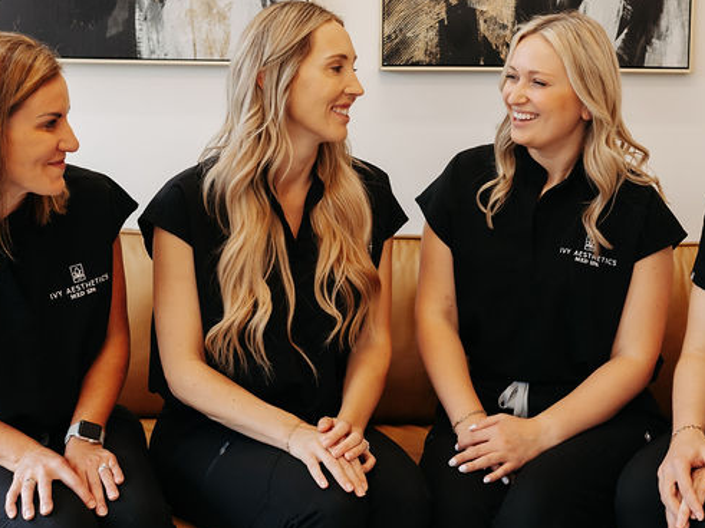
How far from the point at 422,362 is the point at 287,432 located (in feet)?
1.60

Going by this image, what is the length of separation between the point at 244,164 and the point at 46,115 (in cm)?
38

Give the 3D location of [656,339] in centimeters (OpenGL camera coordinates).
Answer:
(65, -16, -218)

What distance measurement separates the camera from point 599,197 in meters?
2.18

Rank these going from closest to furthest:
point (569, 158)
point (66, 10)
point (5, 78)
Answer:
point (5, 78), point (569, 158), point (66, 10)

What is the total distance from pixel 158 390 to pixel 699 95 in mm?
1596

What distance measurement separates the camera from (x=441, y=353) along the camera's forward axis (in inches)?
86.3

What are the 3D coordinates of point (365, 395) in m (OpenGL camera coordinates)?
(0.03, -0.27, -2.14)

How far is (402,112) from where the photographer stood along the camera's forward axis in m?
2.75

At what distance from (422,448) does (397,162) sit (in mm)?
840

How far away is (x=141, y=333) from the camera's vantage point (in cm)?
256

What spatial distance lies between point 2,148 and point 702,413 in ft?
4.66

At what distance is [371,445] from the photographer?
210 cm

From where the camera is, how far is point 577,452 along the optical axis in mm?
2018

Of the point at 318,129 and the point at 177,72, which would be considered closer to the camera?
the point at 318,129

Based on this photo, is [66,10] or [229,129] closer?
[229,129]

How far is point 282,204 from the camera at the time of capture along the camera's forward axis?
7.05 ft

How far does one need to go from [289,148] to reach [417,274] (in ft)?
1.93

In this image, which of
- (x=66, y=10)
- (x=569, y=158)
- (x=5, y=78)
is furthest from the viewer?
(x=66, y=10)

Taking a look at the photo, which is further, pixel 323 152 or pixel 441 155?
pixel 441 155

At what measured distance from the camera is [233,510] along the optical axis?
1.96 metres

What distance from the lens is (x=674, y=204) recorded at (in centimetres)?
278

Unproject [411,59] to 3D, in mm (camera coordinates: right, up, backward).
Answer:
(155, 540, -2688)
